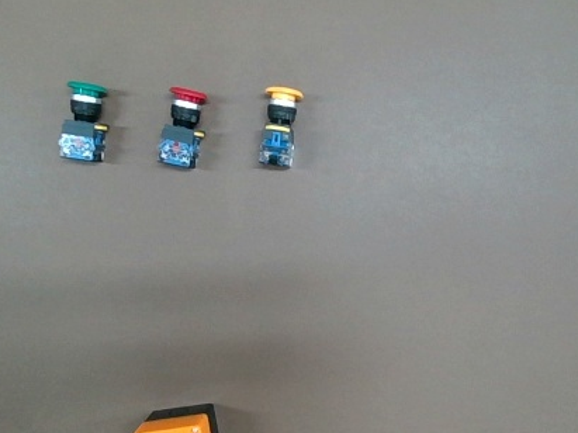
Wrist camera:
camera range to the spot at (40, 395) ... 62 cm
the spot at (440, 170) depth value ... 57 cm
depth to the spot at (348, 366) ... 59 cm
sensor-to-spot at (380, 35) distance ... 57 cm
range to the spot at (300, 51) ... 58 cm
